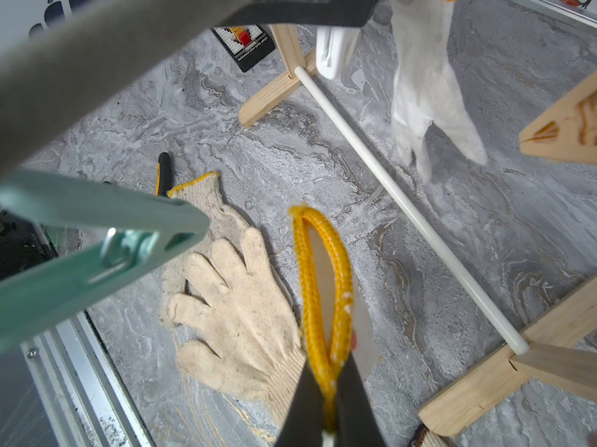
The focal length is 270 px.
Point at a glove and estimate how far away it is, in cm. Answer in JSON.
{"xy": [248, 360], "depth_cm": 30.6}
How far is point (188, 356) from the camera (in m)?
0.316
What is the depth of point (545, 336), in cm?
26.2
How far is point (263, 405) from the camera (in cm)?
29.8
